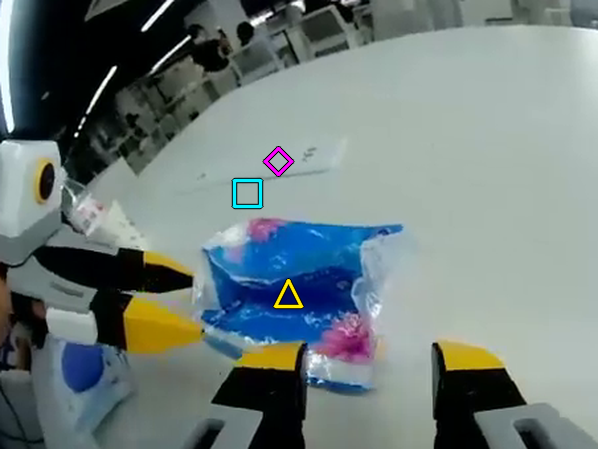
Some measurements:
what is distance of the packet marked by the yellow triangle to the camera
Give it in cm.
16.5
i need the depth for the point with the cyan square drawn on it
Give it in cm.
31.2
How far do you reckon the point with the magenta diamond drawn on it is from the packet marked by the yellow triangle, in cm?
20.6
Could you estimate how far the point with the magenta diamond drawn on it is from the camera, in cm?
33.4
